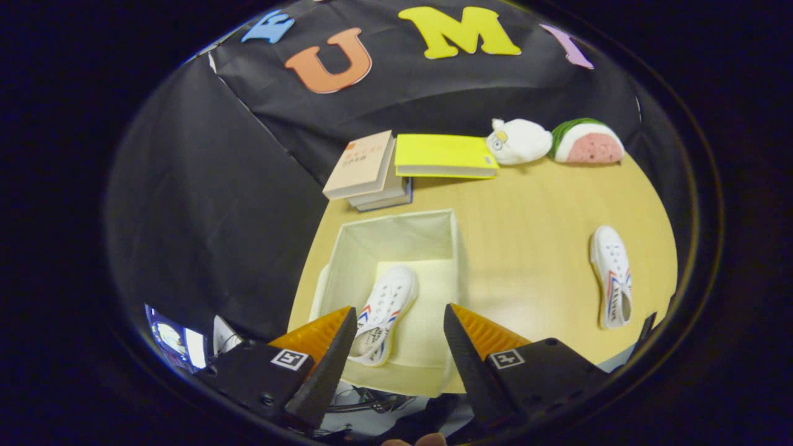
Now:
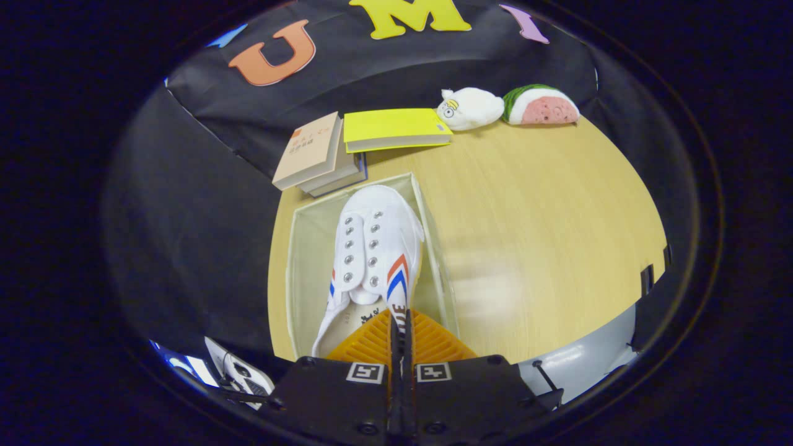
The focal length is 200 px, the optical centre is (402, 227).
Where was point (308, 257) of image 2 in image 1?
[346, 269]
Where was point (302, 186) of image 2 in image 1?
[350, 199]
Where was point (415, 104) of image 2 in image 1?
[465, 132]
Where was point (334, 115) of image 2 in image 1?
[388, 134]
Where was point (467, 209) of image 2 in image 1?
[500, 244]
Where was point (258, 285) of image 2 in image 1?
[287, 280]
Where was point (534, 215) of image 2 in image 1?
[560, 257]
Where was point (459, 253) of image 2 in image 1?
[484, 284]
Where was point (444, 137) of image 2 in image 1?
[490, 171]
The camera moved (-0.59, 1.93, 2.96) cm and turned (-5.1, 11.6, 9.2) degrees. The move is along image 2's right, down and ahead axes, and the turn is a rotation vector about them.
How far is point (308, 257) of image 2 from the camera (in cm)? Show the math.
Match in image 1: (346, 269)
Lens distortion: too large to triangulate
Depth by eye: about 26.7 cm
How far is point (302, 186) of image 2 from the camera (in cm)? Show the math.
Match in image 1: (350, 199)
Lens distortion: too large to triangulate
Depth by eye: about 43.4 cm
